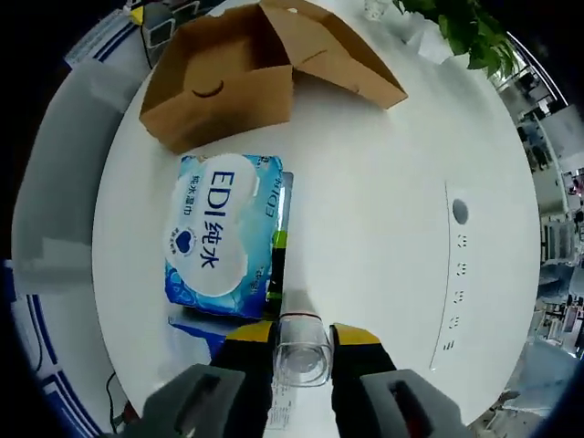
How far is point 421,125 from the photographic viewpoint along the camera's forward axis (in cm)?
22.5

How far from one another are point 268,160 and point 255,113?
0.076m

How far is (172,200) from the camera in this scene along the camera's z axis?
12.7cm

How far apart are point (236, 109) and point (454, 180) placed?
31.4cm

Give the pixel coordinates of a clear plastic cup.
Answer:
[303, 350]

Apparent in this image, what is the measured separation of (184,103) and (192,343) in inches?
10.15

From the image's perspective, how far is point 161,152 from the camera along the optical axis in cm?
19.1

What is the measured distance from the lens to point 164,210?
18.7 centimetres

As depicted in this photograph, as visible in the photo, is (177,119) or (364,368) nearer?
(364,368)

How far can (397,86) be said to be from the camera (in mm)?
176

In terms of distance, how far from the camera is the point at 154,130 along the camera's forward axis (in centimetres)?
12.9

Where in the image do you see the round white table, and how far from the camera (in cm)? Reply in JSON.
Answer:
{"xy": [383, 210], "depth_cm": 20.8}

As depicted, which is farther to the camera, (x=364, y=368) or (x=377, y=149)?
(x=377, y=149)

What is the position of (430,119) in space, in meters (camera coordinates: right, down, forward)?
(0.215, -0.197, 0.229)

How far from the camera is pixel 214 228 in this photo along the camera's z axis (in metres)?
0.127

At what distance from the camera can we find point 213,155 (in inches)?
7.75

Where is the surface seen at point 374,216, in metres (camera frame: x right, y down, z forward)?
(0.081, -0.020, 0.206)

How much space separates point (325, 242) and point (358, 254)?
0.127ft

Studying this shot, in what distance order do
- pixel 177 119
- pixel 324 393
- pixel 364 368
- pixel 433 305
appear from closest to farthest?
pixel 364 368 < pixel 177 119 < pixel 324 393 < pixel 433 305
